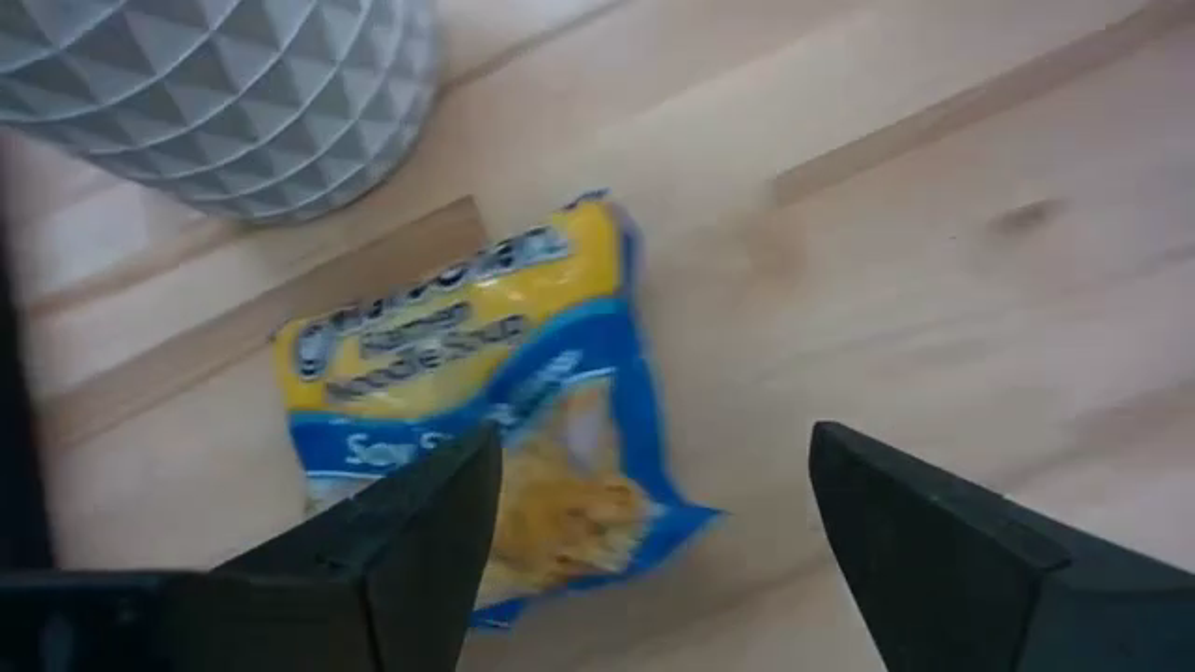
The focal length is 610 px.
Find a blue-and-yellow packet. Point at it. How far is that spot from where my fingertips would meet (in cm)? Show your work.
Where the fingertips would meet: at (658, 447), depth ≈ 11.0 cm
Blue-and-yellow packet: at (505, 344), depth ≈ 17.0 cm
Ahead = object depth − fingertip depth = 17.0 − 11.0 = 6.0 cm
Right of the fingertips ≈ -3.7 cm
Down from the fingertips ≈ -1.8 cm
Distance = √(ahead² + right² + down²) = √(6.0² + (-3.7)² + (-1.8)²) = 7.3 cm
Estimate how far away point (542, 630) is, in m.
0.193
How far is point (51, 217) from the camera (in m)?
0.255
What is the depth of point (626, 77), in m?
0.224
